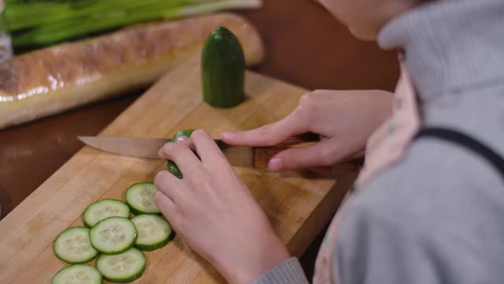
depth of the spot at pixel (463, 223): 25.7 in.
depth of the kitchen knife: 37.3 in.
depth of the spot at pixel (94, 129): 41.7 in.
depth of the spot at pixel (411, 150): 26.2 in.
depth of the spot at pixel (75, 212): 36.2 in.
